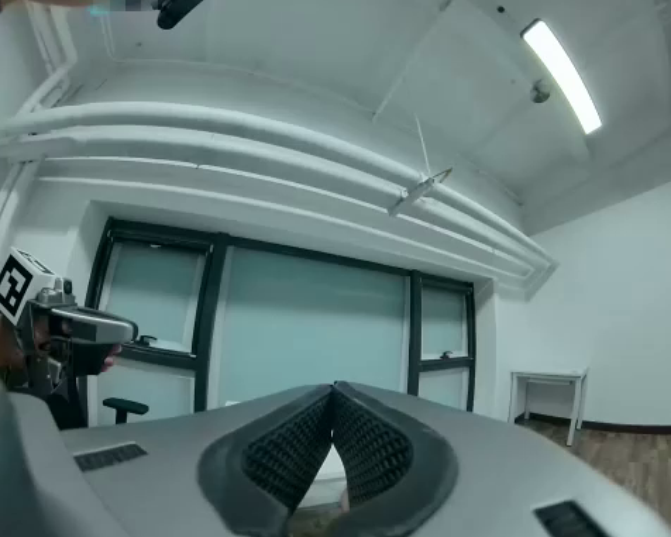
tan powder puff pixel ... Not in the image
glazed wall pixel ... column 296, row 330
